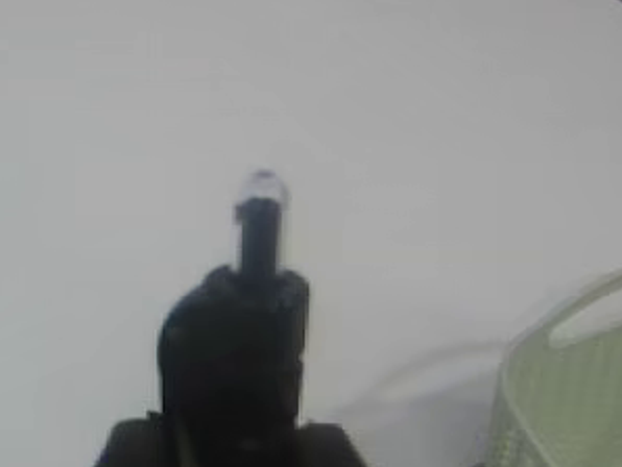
Q1. the spot at (x=441, y=288) or the spot at (x=5, y=92) nearer to camera
Reply in plain English.
A1. Between the spot at (x=441, y=288) and the spot at (x=5, y=92), the lens is nearest to the spot at (x=441, y=288).

Q2. What is the distance between the spot at (x=38, y=21) and the spot at (x=441, y=288), measured point to point? Reply in plain English.
A2. Going straight from the spot at (x=38, y=21) to the spot at (x=441, y=288) covers 34.2 cm.

Q3. With the spot at (x=564, y=274) as zero, what's the depth of the spot at (x=232, y=101)? Reply in plain English.
A3. How much farther the spot at (x=232, y=101) is than the spot at (x=564, y=274) from the camera: 9.2 cm.

Q4. Say the depth of the spot at (x=558, y=28). Reply in plain English.
A4. The spot at (x=558, y=28) sits 72.3 cm from the camera.

Q5. camera to the spot at (x=76, y=247) distance pls
Reply in plain English.
A5. The spot at (x=76, y=247) appears at a camera distance of 51.1 cm.

Q6. how far apart the spot at (x=564, y=274) and the spot at (x=558, y=28)
Reply in plain English.
A6. In the real scene, the spot at (x=564, y=274) and the spot at (x=558, y=28) are separated by 25.4 cm, point to point.

Q7. How far away does the spot at (x=38, y=21) sit from the point where this was shot? Reply in plain English.
A7. Seen from the camera, the spot at (x=38, y=21) lies at a depth of 67.8 cm.

